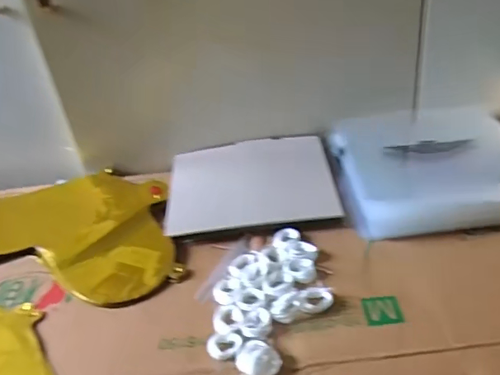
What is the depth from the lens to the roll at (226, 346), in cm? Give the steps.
Opposite edges: (206, 345), (242, 345)
True span across the line of sight ≈ 3.1 cm
Apparent span = 242 - 206 = 36 px
Focal length ≈ 520 px
Depth = focal length × true span / apparent span = 520 × 3.1 / 36 = 44.8 cm
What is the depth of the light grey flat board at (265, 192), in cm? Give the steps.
Opposite edges: (166, 203), (335, 184)
True span across the line of sight ≈ 21.0 cm
Apparent span = √((335 - 166)² + (203 - 184)²) = 170 px
Depth = focal length × true span / apparent span = 520 × 21.0 / 170 = 64.2 cm
